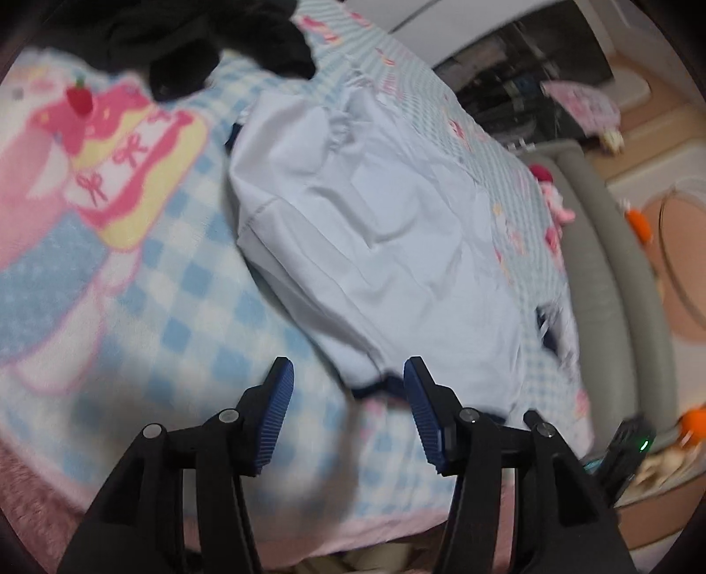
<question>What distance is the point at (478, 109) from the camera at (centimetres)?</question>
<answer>roughly 158.3 cm</answer>
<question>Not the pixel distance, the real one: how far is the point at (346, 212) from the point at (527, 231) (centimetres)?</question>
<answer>roughly 76.3 cm</answer>
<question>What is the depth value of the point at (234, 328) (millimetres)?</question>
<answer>roughly 120 mm</answer>
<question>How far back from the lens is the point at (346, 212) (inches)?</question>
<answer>roughly 7.2 in</answer>
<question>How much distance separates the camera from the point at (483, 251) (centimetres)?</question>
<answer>roughly 41.2 cm</answer>
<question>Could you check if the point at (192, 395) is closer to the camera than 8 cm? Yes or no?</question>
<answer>no</answer>
